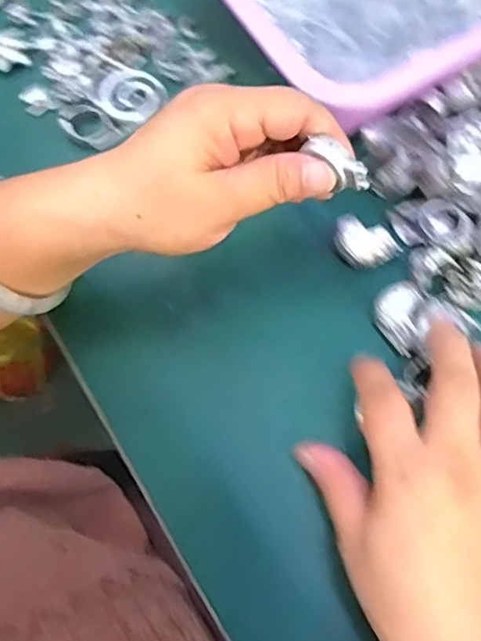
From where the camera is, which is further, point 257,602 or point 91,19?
point 91,19

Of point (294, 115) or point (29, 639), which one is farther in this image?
point (294, 115)

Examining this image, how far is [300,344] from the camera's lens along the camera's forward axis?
34.1 cm

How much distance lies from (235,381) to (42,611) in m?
0.165

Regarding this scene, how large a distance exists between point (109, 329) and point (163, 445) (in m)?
0.073

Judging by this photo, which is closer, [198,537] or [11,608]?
[11,608]

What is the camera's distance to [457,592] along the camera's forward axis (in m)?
0.221

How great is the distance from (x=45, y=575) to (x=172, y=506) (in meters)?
0.128

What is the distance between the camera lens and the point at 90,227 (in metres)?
0.246

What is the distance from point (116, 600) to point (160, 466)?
11.9cm

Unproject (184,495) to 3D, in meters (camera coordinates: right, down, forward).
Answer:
(-0.029, 0.096, 0.341)

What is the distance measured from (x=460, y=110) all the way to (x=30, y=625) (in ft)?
1.038

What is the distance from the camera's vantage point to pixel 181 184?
0.230 meters

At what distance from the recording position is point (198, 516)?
339 millimetres

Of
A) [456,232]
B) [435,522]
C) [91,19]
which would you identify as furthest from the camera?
[91,19]

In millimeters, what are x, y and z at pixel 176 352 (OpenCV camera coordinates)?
(-35, 16, 342)

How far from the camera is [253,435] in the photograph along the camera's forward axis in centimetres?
34.4

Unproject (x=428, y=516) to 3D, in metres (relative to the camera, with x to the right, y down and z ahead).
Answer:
(0.075, 0.077, 0.228)

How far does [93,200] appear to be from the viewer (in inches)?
9.59

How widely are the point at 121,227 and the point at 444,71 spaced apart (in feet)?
0.654

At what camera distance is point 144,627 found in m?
0.222

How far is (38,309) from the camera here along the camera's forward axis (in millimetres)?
283

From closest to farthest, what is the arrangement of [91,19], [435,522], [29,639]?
[29,639], [435,522], [91,19]
